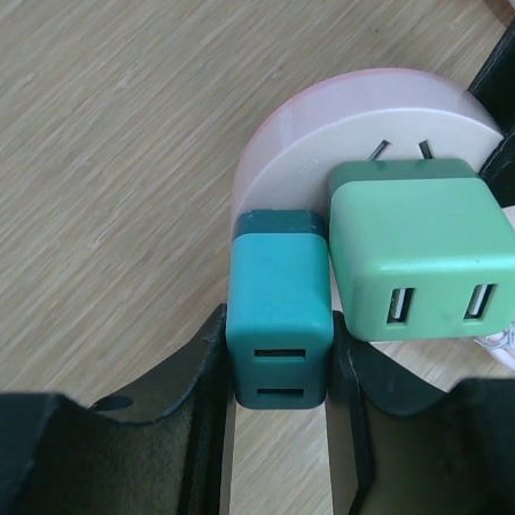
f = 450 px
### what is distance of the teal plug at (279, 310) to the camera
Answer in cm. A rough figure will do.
11

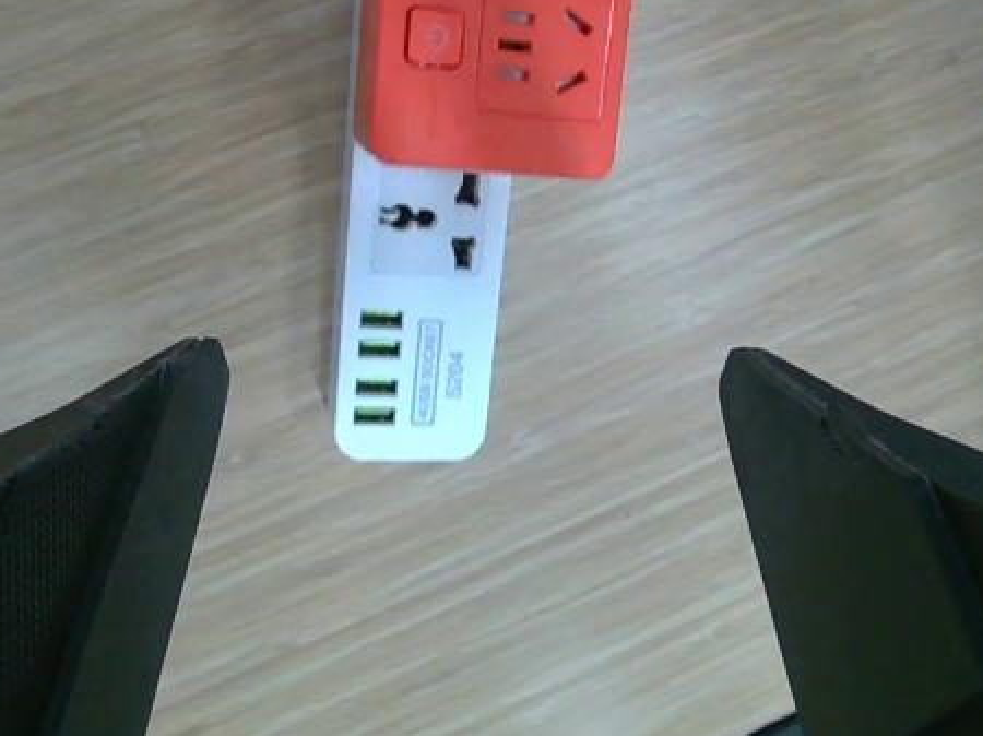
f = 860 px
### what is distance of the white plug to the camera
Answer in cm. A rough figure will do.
26

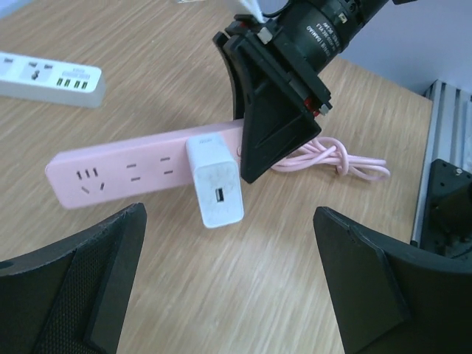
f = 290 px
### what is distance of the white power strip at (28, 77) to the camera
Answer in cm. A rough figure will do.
37

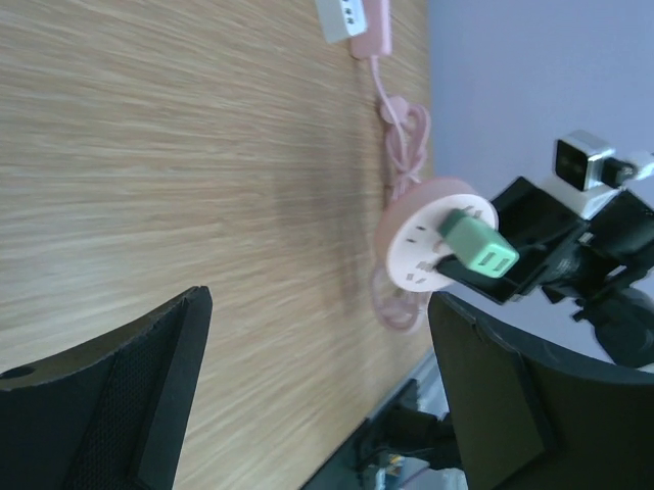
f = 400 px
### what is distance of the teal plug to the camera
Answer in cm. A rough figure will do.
28

